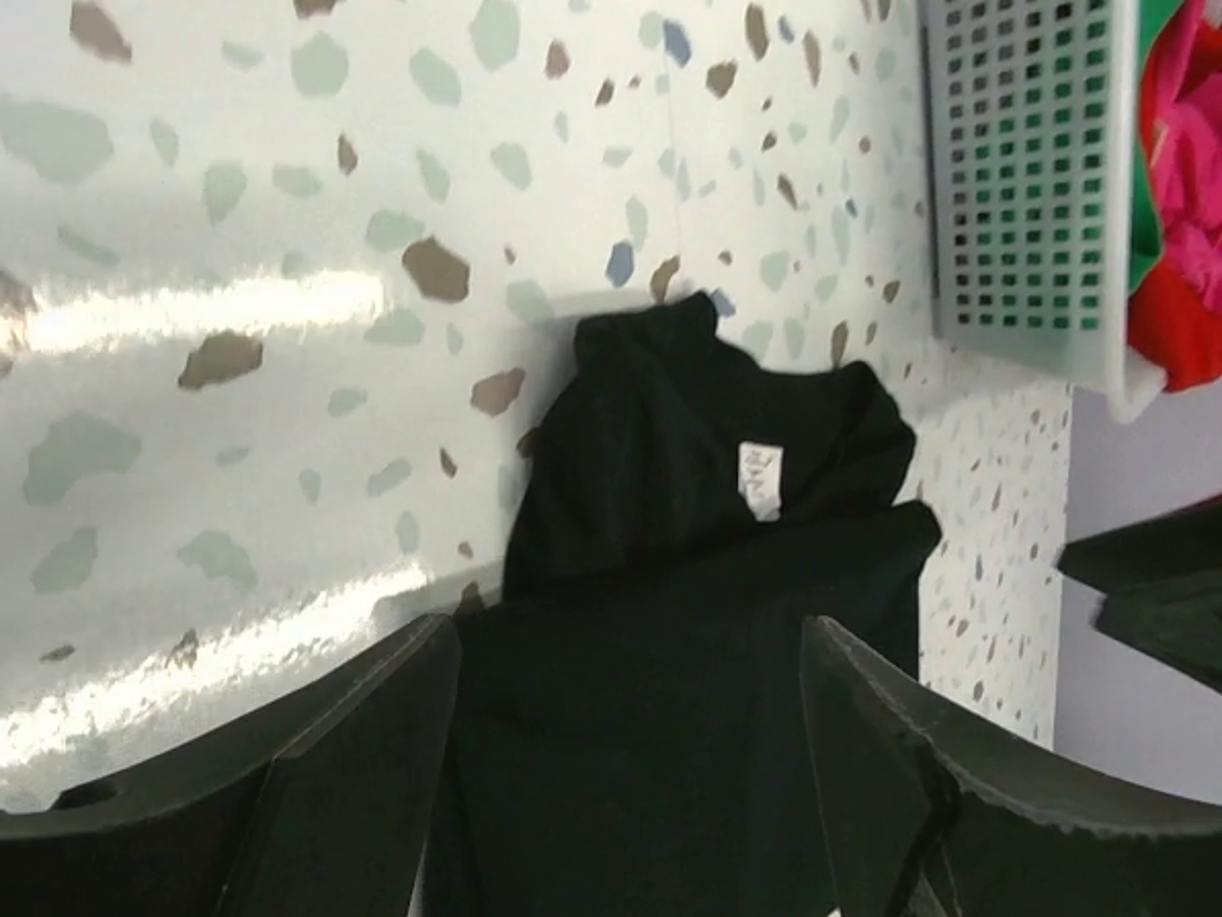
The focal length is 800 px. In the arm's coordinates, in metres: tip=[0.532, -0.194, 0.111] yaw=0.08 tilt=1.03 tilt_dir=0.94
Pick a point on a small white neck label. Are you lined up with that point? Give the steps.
Small white neck label: pixel (759, 460)
Spot straight below the gripper: (372, 558)
Error right in the picture ~ 0.176 m
Error up in the picture ~ 0.015 m
Picture right, in the arm's axes = (cos(yaw), sin(yaw)) = (cos(0.08), sin(0.08)) = (0.997, 0.080)
Picture up, in the arm's axes = (-sin(yaw), cos(yaw)) = (-0.080, 0.997)
Move = error right * picture right + error up * picture up = 0.176 * (0.997, 0.080) + 0.015 * (-0.080, 0.997) = (0.174, 0.029) m
Target = tip + move = (0.532, -0.194) + (0.174, 0.029) = (0.706, -0.165) m
Distance to move = sqrt(0.174**2 + 0.029**2) = 0.176 m
Lined up (within 0.02 m)? 0.176 >= 0.02, so no
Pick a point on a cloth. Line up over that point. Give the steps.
Cloth: pixel (626, 819)
Spot straight below the gripper: (372, 558)
Error right in the picture ~ 0.074 m
Error up in the picture ~ -0.097 m
Picture right, in the arm's axes = (cos(yaw), sin(yaw)) = (cos(0.08), sin(0.08)) = (0.997, 0.080)
Picture up, in the arm's axes = (-sin(yaw), cos(yaw)) = (-0.080, 0.997)
Move = error right * picture right + error up * picture up = 0.074 * (0.997, 0.080) + (-0.097) * (-0.080, 0.997) = (0.082, -0.091) m
Target = tip + move = (0.532, -0.194) + (0.082, -0.091) = (0.614, -0.285) m
Distance to move = sqrt(0.082**2 + (-0.091)**2) = 0.122 m
Lined up before the move (within 0.02 m)? 0.122 >= 0.02, so no
